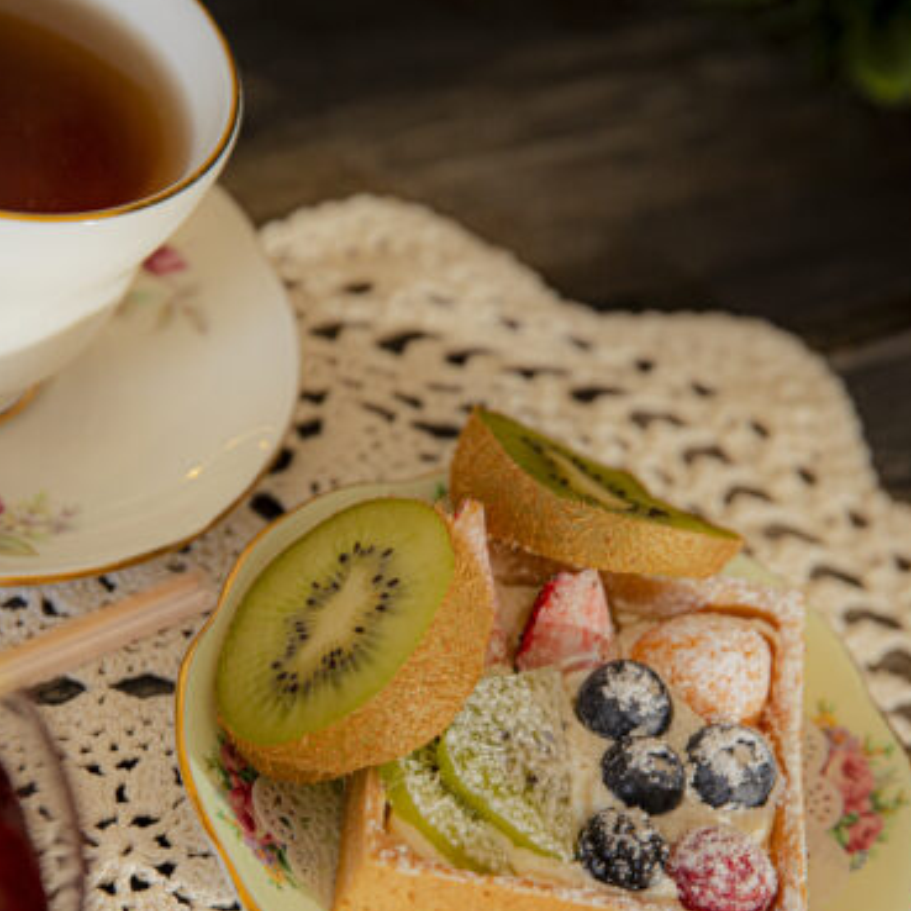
true length of the kiwi slice at 578,504	2.0 in
viewer distance to the kiwi slice at 578,504	16.3 in
